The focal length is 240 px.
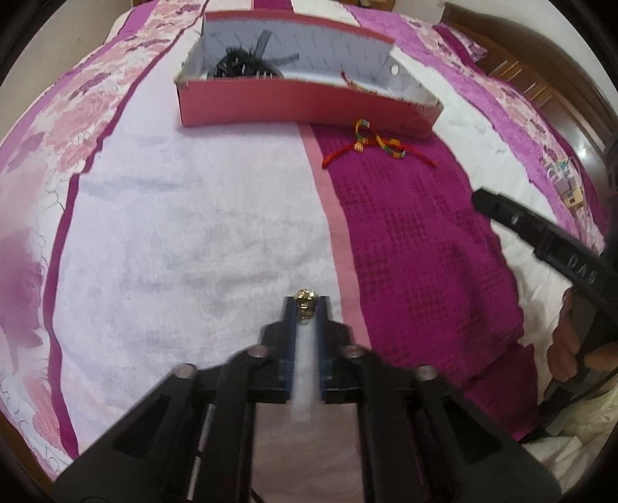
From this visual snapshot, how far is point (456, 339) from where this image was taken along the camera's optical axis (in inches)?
5.20

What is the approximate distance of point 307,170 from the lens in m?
0.166

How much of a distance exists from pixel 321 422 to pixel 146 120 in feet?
0.894

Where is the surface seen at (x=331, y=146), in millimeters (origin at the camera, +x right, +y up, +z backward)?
(22, 83, -184)

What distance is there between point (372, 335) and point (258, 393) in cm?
8.0

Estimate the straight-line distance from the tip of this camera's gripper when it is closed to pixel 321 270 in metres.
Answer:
0.024

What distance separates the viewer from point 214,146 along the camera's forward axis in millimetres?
162

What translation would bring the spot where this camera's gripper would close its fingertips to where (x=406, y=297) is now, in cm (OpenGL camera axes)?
(6.4, 0.3, -0.7)

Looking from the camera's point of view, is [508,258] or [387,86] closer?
[508,258]

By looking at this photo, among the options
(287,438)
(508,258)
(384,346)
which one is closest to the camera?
(287,438)

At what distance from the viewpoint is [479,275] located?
0.512ft

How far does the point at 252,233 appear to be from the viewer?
0.448 ft

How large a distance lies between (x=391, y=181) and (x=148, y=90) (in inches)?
11.25

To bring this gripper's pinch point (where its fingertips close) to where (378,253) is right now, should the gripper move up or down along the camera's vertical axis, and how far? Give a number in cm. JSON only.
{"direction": "up", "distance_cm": 3.1}

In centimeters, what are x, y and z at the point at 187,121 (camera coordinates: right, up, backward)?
(-10.0, 10.6, -16.3)

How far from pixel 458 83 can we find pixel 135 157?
813 millimetres

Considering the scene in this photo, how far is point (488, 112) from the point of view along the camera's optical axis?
407mm

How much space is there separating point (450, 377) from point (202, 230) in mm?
185

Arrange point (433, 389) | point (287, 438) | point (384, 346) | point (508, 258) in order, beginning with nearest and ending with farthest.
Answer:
1. point (433, 389)
2. point (287, 438)
3. point (384, 346)
4. point (508, 258)

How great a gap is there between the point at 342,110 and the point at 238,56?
0.387 feet

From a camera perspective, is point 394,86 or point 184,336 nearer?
point 184,336

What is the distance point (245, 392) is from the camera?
0.191 ft

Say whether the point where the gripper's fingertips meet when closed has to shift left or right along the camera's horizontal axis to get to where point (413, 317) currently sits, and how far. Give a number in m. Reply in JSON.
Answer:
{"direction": "right", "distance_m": 0.068}

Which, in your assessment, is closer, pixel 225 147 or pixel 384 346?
pixel 384 346

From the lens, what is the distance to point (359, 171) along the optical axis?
0.175 m

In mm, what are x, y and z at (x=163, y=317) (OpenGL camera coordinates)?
(-75, -38, -106)

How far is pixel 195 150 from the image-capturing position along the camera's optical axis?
15.6cm
